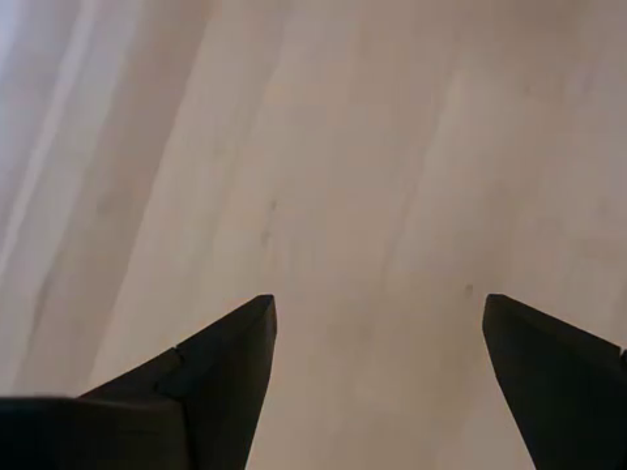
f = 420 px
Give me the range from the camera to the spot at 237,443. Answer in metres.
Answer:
0.078 m.
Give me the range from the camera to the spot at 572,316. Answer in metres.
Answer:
0.176 m.
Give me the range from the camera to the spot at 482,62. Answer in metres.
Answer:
0.198 m.
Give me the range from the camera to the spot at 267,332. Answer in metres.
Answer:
0.095 m.
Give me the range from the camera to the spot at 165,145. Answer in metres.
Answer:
0.237 m.
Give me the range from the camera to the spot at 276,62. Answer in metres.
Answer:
0.226 m.
